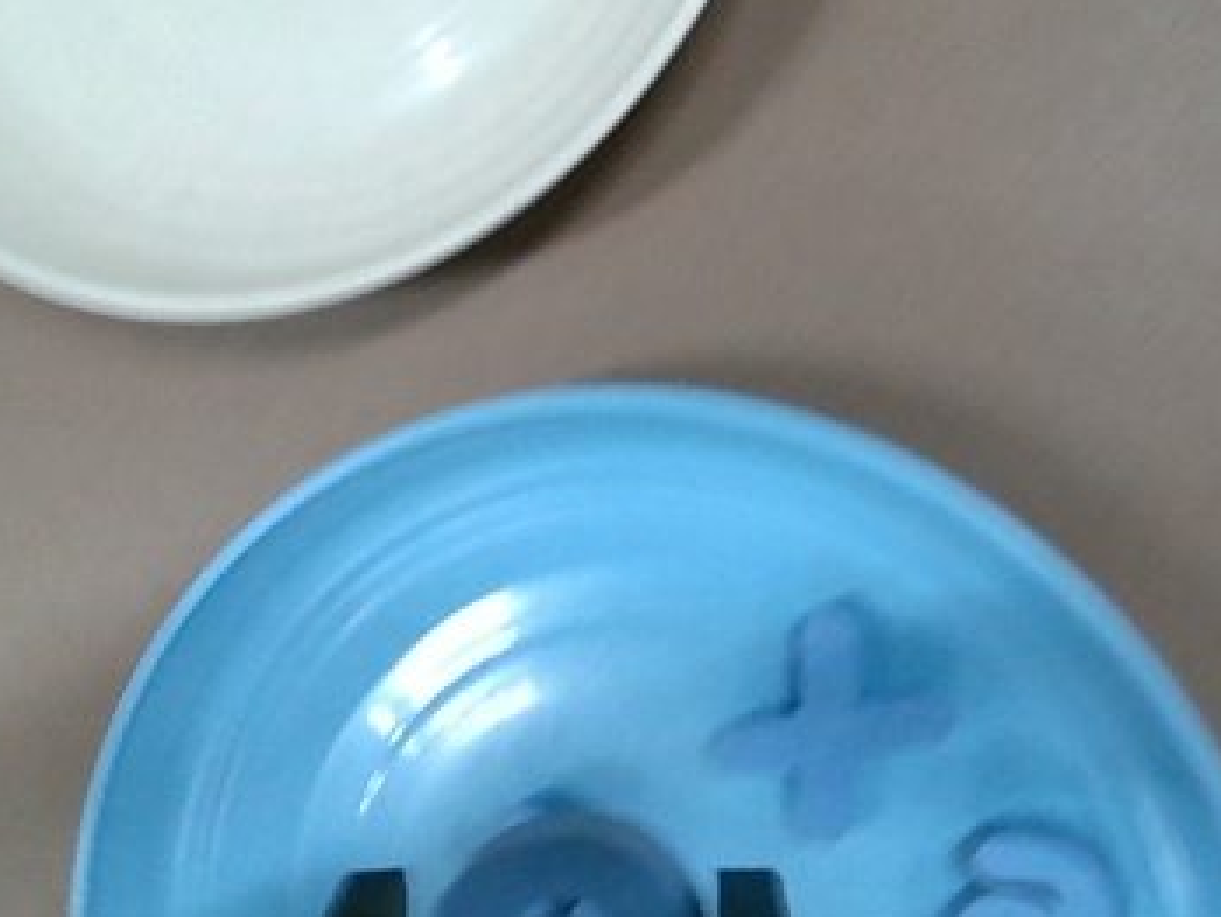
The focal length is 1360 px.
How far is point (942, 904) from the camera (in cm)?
22.3
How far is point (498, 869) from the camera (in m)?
0.166
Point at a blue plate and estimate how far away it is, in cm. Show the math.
Location: (715, 628)
Opposite edges: (73, 910), (1207, 739)
Apparent size = √((1207 − 73)² + (910 − 739)²) = 1147 px
True size ≈ 19.7 cm
Distance = focal length × true size ÷ apparent size = 1360 × 19.7 ÷ 1147 = 23.4 cm
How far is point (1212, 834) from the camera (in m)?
0.201
